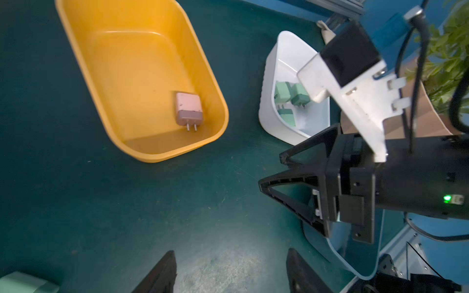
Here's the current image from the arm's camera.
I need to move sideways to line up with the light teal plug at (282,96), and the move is 4.6 in to the right.
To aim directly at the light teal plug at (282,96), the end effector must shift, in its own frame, up.
